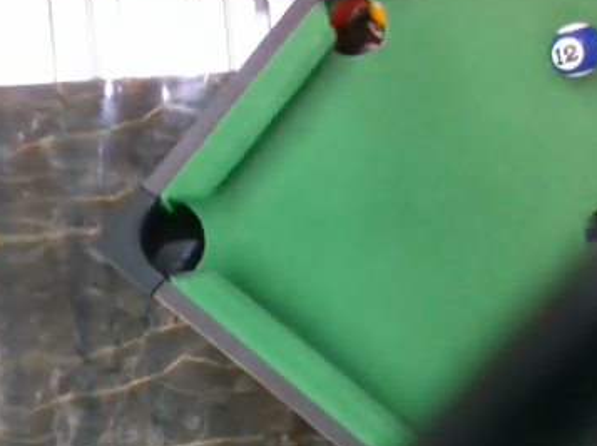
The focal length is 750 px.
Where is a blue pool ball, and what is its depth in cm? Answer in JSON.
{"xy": [577, 49], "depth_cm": 37.3}
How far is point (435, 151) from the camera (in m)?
0.38
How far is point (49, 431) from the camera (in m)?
0.42
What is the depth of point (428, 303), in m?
0.38
